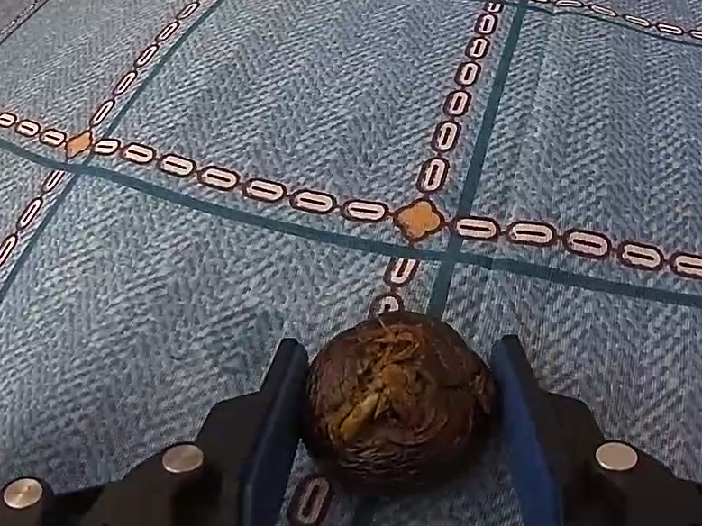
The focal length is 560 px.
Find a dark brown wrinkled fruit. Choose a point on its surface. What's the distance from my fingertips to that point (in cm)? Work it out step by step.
Where the fingertips would meet: at (404, 364), depth ≈ 12.9 cm
Dark brown wrinkled fruit: at (400, 418), depth ≈ 9.9 cm
Forward = object depth - fingertip depth = 9.9 - 12.9 = -3.0 cm
Right of the fingertips ≈ -0.1 cm
Down from the fingertips ≈ 0.2 cm
Total distance = √(forward² + right² + down²) = √((-3.0)² + (-0.1)² + 0.2²) = 3.0 cm
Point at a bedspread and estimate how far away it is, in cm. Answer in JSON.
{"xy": [630, 121], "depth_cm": 17.2}
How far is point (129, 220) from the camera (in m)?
0.15
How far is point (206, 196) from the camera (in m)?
0.16
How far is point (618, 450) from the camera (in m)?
0.08
